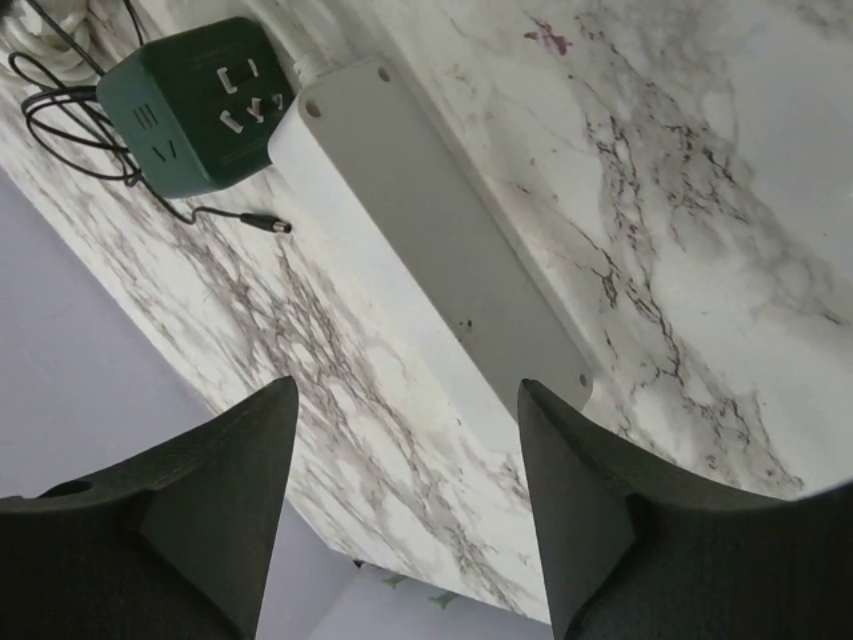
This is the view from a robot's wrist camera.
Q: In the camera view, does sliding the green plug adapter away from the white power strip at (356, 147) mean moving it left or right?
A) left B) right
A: A)
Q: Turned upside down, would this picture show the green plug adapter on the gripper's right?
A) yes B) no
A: A)
